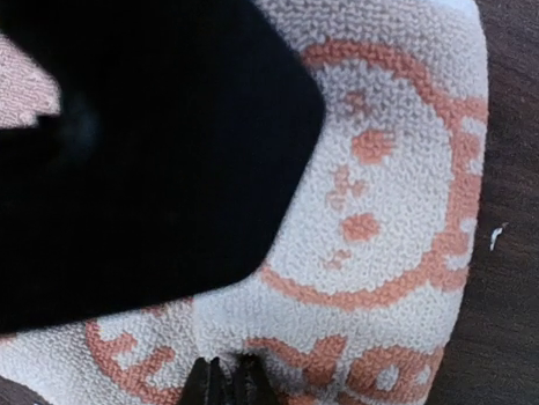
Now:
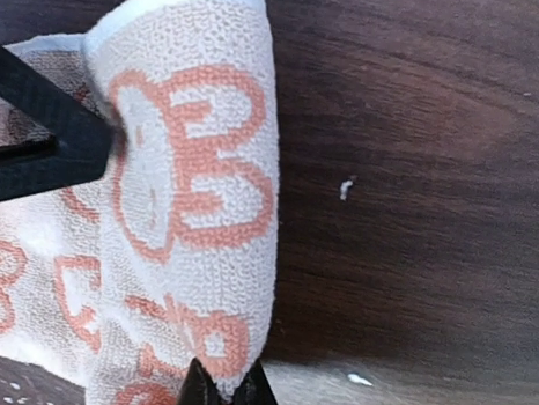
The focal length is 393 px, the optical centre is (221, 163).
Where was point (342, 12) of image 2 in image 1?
[502, 32]
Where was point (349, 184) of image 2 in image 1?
[499, 232]
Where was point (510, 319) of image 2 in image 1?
out of view
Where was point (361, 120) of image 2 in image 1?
[518, 160]
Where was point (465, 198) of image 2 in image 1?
out of view
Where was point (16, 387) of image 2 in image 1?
out of view
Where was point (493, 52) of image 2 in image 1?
out of view
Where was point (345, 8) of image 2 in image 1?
[504, 29]
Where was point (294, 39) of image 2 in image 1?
hidden
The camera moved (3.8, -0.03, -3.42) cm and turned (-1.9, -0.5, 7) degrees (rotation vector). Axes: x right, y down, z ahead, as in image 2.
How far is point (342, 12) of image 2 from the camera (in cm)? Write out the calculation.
Match in image 1: (502, 32)
Lens distortion: too large to triangulate
Estimated depth ~ 12.5 cm
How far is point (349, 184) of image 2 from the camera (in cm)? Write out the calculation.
Match in image 1: (499, 232)
Lens distortion: too large to triangulate
Estimated depth ~ 12.3 cm
